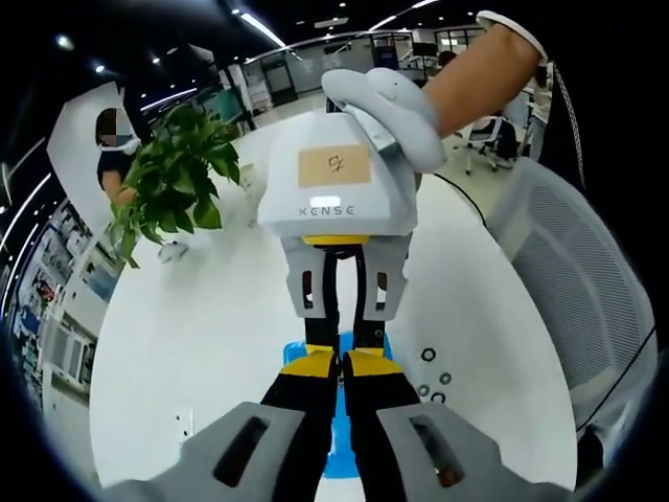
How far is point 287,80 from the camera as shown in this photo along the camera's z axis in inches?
178.35

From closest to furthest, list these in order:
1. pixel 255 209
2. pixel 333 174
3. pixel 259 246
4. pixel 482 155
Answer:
1. pixel 333 174
2. pixel 259 246
3. pixel 255 209
4. pixel 482 155

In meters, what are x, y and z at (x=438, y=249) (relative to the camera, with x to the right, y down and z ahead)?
(0.171, -0.004, 0.352)

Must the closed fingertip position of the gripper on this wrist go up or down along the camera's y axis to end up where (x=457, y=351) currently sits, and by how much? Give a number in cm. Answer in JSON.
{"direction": "down", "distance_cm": 7.3}

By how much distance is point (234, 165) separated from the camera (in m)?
0.467

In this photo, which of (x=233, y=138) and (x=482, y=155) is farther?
(x=482, y=155)

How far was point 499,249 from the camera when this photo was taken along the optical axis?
318mm

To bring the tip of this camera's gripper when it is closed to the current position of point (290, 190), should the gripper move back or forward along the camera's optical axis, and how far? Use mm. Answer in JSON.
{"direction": "back", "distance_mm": 41}

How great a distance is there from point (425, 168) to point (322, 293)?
0.106 meters

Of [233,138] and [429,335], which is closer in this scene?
[429,335]

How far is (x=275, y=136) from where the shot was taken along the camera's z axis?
3.426 feet

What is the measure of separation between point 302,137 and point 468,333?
30.1cm

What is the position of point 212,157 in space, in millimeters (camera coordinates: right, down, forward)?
(-250, -188, 359)

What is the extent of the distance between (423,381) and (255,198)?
1.996 feet

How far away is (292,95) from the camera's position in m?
4.851

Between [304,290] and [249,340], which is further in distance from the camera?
[249,340]

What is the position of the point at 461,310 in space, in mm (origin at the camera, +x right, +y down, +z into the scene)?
(176, 83, 273)

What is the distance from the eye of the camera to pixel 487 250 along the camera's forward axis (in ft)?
1.061

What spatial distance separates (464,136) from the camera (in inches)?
55.65

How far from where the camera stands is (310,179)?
73 millimetres

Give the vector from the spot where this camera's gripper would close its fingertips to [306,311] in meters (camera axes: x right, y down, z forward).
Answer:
(-0.026, -0.016, 0.038)

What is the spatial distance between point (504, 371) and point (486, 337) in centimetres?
5.9

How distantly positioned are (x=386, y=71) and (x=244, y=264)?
0.439 m

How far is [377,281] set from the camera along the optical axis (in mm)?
145

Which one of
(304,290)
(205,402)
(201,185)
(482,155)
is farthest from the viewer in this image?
(482,155)

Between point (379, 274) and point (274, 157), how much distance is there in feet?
0.324

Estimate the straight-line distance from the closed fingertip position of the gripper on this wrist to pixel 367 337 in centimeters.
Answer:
3.8
